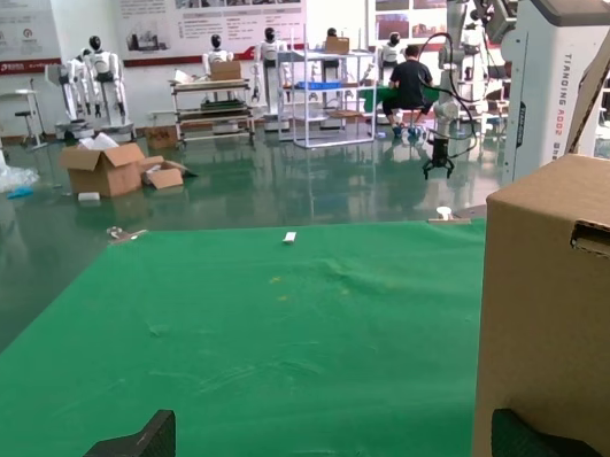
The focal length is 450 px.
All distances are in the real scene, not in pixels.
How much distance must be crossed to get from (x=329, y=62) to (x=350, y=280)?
16.827 feet

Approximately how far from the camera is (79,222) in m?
3.286

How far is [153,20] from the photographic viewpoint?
5961 mm

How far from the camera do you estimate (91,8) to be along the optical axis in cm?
582.0

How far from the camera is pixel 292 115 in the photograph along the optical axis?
5570 millimetres

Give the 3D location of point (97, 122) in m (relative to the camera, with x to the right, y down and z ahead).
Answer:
(-2.704, -1.383, 5.836)

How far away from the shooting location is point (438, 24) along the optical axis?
19.710 ft

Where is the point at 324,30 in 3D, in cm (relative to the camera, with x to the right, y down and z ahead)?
(26.4, -266.7, 603.9)

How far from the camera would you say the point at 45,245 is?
2922mm

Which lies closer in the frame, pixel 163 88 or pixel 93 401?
pixel 93 401

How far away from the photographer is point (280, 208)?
3.368m

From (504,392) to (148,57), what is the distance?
6.759 meters

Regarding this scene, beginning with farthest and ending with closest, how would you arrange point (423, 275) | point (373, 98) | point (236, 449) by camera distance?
1. point (373, 98)
2. point (423, 275)
3. point (236, 449)

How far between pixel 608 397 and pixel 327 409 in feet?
1.043

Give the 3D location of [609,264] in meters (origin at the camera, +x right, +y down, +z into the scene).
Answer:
(0.104, 0.012, 0.153)

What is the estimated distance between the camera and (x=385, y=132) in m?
5.492

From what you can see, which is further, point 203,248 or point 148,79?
point 148,79

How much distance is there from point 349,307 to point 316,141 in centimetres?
475.9

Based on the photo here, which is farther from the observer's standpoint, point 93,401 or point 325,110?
point 325,110

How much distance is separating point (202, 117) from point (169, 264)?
202.04 inches

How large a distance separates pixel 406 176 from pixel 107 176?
103.48 inches

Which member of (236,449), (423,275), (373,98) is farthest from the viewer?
(373,98)

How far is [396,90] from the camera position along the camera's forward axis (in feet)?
17.026
